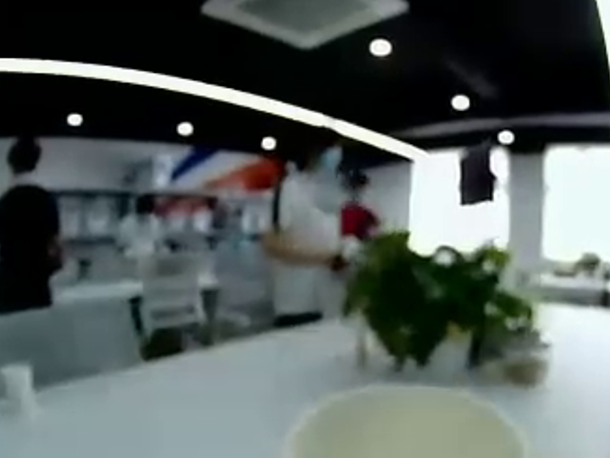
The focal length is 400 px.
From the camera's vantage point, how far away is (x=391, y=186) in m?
6.132

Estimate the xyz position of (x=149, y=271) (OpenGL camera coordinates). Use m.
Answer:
(-1.131, -0.253, -2.723)

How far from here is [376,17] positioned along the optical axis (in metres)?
2.232

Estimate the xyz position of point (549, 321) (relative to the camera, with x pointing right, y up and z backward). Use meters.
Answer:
(0.888, -0.318, -1.239)

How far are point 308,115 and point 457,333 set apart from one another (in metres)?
4.098

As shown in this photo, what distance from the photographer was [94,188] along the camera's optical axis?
4439 mm

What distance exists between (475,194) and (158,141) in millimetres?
4325

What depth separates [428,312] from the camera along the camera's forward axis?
2.255 ft

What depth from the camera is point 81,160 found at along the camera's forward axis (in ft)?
14.218

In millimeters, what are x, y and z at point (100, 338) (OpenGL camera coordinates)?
(-526, -240, -885)

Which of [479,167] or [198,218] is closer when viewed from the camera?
[479,167]

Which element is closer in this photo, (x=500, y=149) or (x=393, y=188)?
(x=500, y=149)

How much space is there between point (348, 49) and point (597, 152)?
339.2 cm

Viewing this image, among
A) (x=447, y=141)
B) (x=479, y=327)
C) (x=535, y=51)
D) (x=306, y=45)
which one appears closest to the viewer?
(x=479, y=327)

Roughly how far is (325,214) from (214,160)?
440.6 centimetres

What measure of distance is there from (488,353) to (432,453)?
736 millimetres

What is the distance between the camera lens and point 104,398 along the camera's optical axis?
2.247ft

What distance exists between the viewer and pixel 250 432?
21.82 inches

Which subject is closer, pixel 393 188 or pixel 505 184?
pixel 505 184

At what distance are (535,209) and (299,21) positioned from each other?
4028 millimetres

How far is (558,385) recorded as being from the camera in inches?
25.21

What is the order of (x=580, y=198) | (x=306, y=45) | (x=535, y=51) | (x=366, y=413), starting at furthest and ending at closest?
(x=580, y=198), (x=535, y=51), (x=306, y=45), (x=366, y=413)

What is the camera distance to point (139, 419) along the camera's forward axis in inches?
23.43
